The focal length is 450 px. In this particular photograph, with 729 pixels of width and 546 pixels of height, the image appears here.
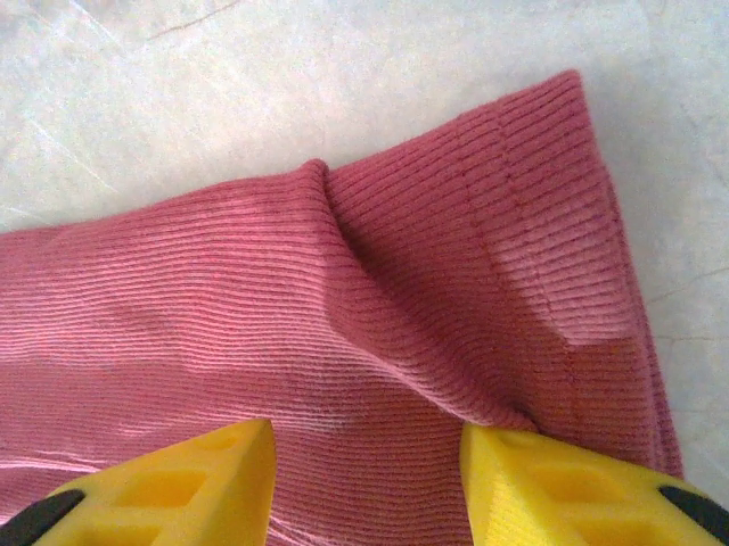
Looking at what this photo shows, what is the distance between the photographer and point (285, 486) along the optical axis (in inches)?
4.01

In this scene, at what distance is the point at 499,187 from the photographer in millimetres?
67

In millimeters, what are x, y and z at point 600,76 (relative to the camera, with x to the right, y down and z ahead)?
(38, -31, 69)

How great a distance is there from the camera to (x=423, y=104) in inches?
3.17

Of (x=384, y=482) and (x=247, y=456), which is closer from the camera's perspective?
(x=247, y=456)

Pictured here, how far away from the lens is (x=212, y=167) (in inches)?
4.00

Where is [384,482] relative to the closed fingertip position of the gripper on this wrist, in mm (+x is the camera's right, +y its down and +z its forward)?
(4, 10, 3)

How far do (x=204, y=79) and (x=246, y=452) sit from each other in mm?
77

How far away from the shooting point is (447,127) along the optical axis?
0.071 m

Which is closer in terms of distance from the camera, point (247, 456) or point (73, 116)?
point (247, 456)

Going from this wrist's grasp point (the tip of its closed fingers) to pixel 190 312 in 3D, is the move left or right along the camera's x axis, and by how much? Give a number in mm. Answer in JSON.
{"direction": "left", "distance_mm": 40}

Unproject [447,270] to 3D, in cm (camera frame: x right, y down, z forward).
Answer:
(1.5, -0.1, 7.5)

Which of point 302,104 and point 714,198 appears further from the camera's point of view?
point 302,104

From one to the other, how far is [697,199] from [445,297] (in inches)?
1.64

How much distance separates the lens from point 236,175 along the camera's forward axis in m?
0.100

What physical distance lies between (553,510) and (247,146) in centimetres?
8.6

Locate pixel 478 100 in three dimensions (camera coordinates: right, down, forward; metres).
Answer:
(0.021, -0.030, 0.077)

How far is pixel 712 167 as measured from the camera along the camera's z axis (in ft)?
0.220

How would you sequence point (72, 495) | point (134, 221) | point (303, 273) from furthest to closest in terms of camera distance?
point (134, 221)
point (303, 273)
point (72, 495)

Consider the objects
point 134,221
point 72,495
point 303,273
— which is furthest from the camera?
point 134,221

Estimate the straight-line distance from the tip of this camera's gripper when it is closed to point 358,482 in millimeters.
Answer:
12

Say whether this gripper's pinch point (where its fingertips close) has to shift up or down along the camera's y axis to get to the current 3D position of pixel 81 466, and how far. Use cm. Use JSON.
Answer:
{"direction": "down", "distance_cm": 2.2}

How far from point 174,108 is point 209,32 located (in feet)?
0.061

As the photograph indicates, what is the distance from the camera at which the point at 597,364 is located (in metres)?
0.070

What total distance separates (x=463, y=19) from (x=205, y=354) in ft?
0.288

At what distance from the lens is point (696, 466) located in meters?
0.079

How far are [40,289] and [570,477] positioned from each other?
0.431 ft
